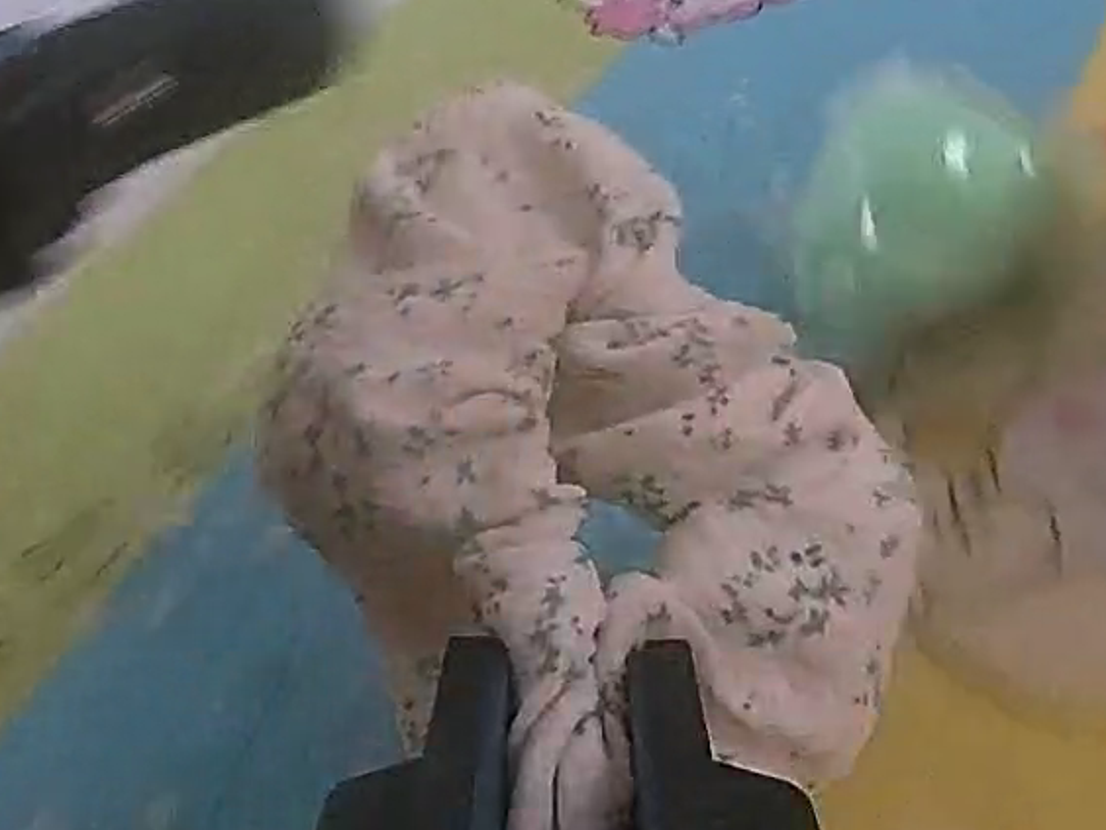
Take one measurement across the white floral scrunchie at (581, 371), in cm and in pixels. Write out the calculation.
True span ~ 6.0 cm
Edge pixels: (379, 653), (897, 452)
Span in pixels = sqrt((897 - 379)**2 + (653 - 452)**2) = 556 px
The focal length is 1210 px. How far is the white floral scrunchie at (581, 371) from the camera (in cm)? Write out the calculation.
Depth = focal length * true span / span in pixels = 1210 * 6.0 / 556 = 13.1 cm
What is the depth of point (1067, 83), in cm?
25.5
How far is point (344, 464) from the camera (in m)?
0.124
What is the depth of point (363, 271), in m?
0.133
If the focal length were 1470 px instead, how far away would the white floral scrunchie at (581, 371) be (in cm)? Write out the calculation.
Depth = focal length * true span / span in pixels = 1470 * 6.0 / 556 = 15.9 cm
